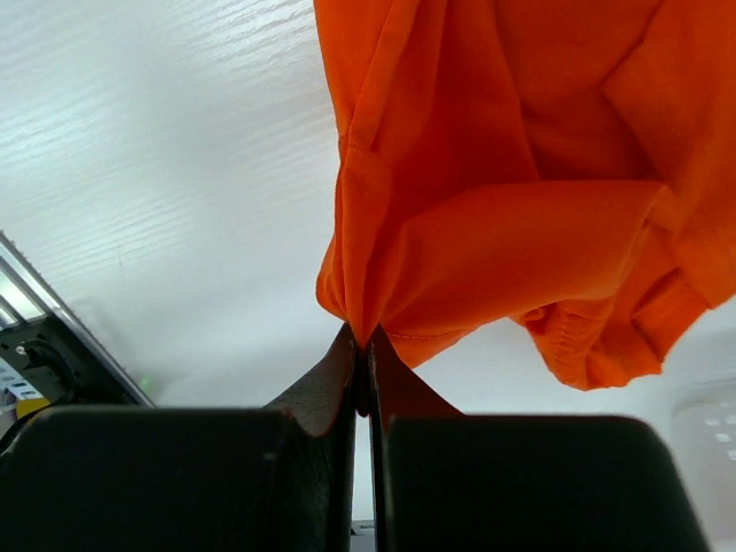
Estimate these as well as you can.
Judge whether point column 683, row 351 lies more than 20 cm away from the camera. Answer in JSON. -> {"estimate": true}
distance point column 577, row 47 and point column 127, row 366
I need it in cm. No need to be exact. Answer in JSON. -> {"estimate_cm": 37}
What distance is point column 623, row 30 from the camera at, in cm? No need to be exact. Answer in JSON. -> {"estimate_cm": 18}
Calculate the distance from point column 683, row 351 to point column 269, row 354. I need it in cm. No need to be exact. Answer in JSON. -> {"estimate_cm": 27}
